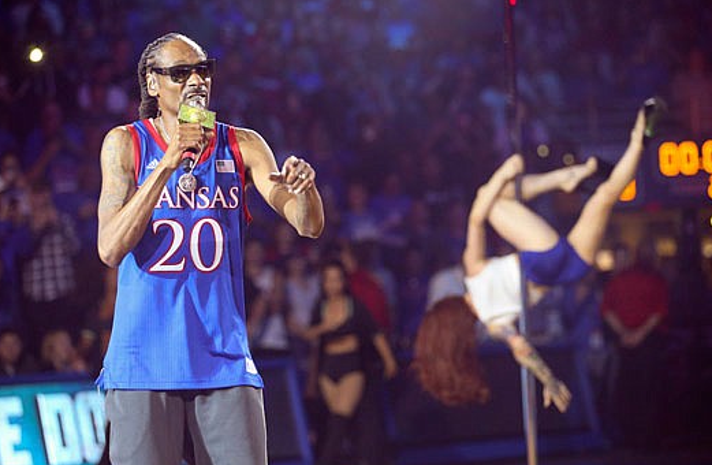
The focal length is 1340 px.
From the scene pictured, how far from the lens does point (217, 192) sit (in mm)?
3947

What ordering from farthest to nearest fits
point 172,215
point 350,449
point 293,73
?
point 293,73 → point 350,449 → point 172,215

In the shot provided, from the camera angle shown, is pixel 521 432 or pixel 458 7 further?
pixel 458 7

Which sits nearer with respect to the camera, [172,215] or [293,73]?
[172,215]

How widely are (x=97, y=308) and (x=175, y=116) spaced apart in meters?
6.85

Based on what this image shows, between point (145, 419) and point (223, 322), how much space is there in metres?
0.36

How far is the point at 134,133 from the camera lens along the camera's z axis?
3.98m

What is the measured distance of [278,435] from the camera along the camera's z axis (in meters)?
10.4

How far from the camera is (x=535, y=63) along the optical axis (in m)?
15.6

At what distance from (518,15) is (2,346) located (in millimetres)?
8574

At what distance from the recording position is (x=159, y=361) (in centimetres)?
385

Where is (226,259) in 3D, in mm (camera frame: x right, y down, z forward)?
(-381, 78, 3935)

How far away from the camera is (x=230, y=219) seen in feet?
13.0

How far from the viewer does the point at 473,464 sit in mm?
11204

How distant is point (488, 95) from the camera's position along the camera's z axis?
597 inches

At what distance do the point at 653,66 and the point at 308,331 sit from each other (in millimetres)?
6744

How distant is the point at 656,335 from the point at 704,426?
4.28 feet

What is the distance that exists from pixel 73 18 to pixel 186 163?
9.83 meters

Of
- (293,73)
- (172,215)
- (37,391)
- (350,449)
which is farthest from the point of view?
(293,73)

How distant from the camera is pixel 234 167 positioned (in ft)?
13.2

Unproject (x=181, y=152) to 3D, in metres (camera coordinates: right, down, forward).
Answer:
(-0.48, -0.22, 3.70)

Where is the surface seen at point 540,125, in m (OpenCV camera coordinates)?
(1.96, -1.14, 14.22)

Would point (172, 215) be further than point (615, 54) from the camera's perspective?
No
